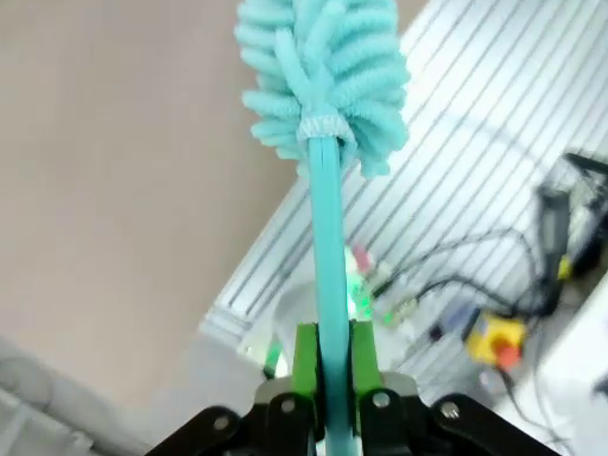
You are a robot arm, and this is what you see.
So how far away from us is the spot at pixel (202, 284) in this picture?
470 mm
How far is the spot at pixel (505, 108) away from the spot at pixel (87, 416)?
1888 mm
how far between the spot at pixel (202, 284) and the spot at pixel (512, 239)
474 mm
Need depth of the spot at pixel (286, 404) from the camera.
106 mm
